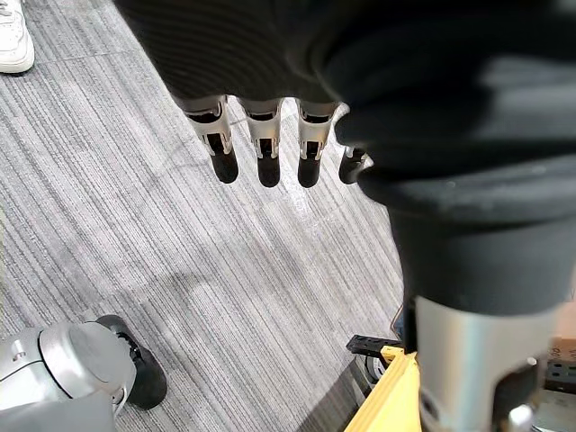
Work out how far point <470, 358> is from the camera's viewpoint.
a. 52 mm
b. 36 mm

a

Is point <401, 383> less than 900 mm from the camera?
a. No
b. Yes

b

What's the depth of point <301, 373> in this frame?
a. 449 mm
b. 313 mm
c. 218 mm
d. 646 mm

d

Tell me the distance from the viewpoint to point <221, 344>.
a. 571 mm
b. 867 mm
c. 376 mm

a

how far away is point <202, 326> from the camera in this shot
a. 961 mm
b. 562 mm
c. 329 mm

b

